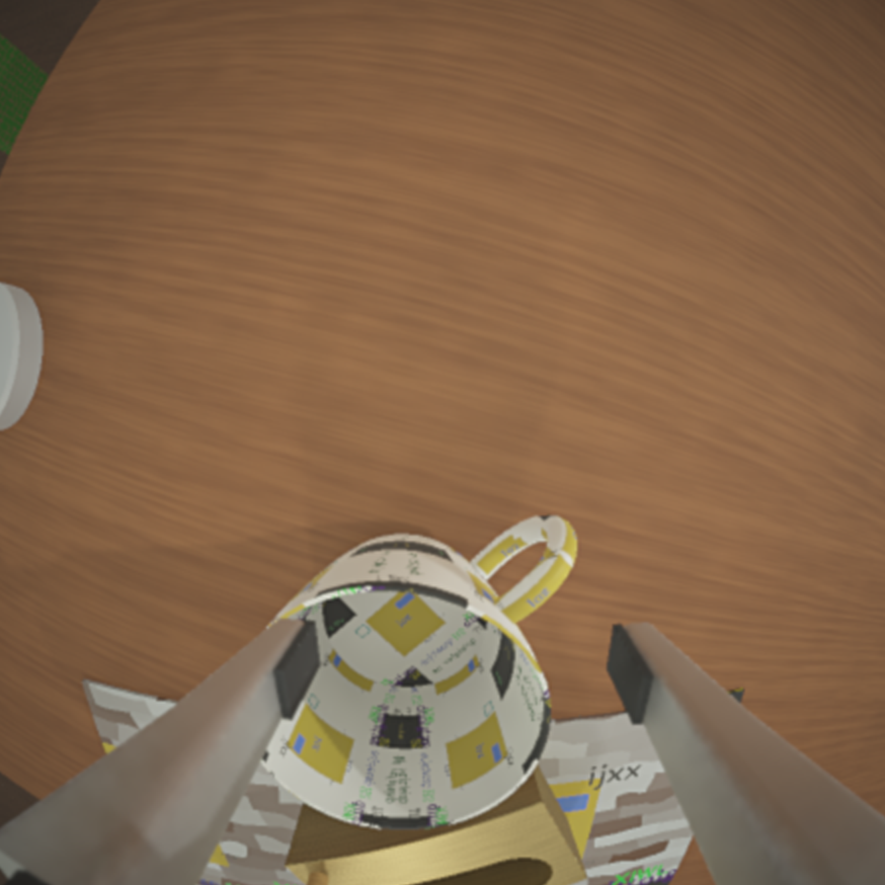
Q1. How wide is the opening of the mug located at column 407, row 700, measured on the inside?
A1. ~10 cm

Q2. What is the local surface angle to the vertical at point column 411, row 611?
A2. ~90°

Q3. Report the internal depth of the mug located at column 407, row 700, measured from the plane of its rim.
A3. ~9 cm

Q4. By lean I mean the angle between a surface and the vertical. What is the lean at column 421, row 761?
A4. ~5°

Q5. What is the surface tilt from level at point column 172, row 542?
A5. ~0°

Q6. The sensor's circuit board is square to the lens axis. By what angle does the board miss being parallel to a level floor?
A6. ~4°

